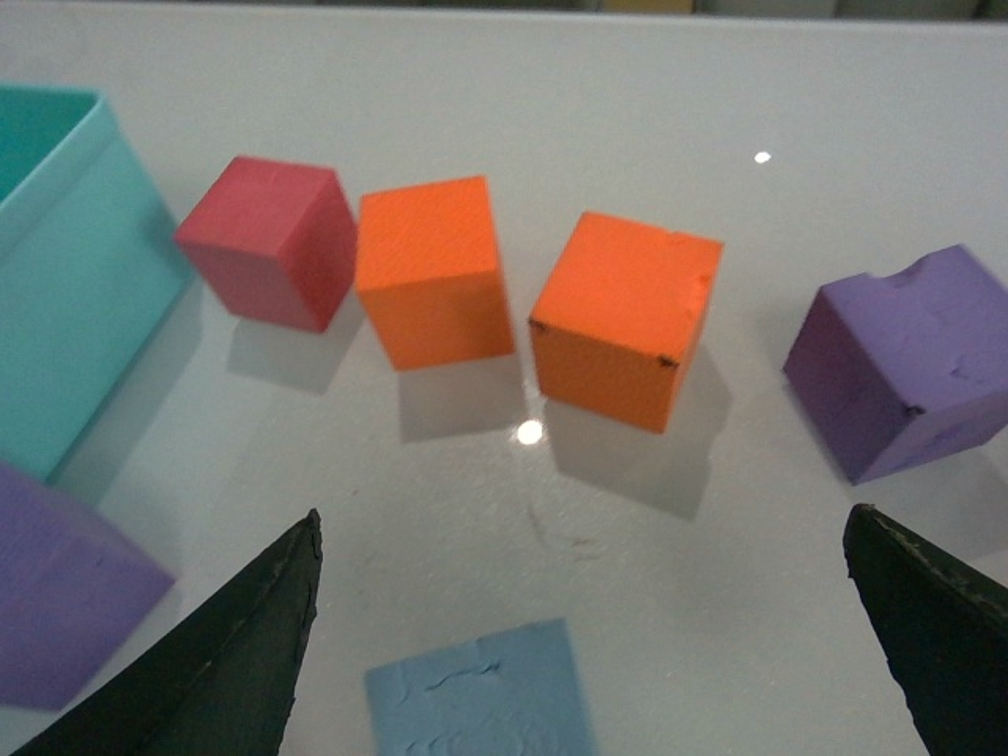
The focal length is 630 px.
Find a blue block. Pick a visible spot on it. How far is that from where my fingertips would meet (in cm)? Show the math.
Where the fingertips would meet: at (553, 526), depth ~ 10.0 cm
Blue block: at (481, 690), depth ~ 17.5 cm
Forward = object depth - fingertip depth = 17.5 - 10.0 = 7.5 cm
Right of the fingertips ~ -1.4 cm
Down from the fingertips ~ 6.3 cm
Distance = sqrt(forward**2 + right**2 + down**2) = sqrt(7.5**2 + (-1.4)**2 + 6.3**2) = 9.9 cm
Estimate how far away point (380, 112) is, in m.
0.435
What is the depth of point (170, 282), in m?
0.353
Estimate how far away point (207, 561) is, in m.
0.278
